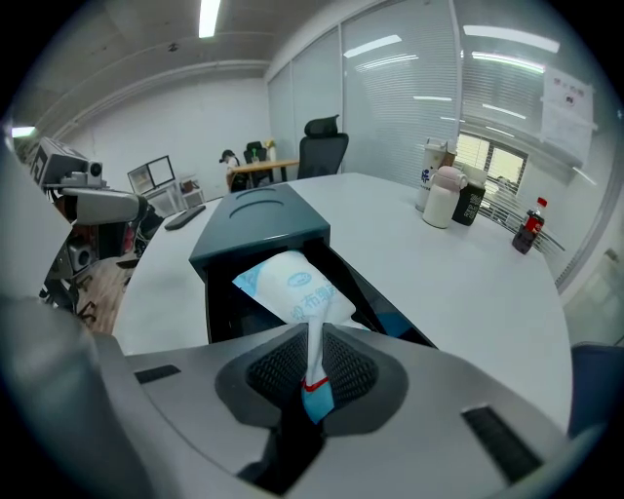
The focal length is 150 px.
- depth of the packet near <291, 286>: 12.6 centimetres
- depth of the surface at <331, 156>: 98.5 centimetres
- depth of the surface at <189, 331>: 12.2 centimetres
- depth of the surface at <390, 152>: 101.5 centimetres
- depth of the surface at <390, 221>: 30.7 centimetres
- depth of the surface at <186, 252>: 23.7 centimetres
